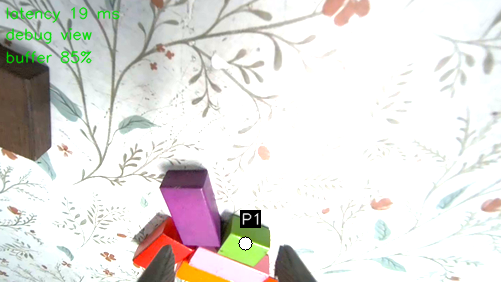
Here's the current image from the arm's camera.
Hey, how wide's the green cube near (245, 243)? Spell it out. three centimetres
